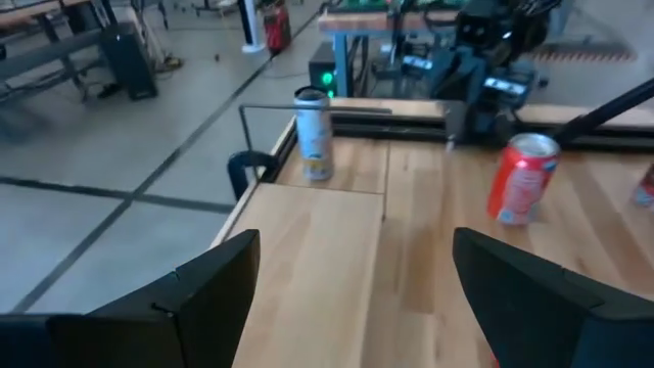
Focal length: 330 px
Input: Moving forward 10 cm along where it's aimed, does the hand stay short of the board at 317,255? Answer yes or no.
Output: Yes.
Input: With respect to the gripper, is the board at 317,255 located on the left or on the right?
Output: left
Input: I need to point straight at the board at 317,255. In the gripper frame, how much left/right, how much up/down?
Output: Left: 2.6 cm, down: 16.4 cm.
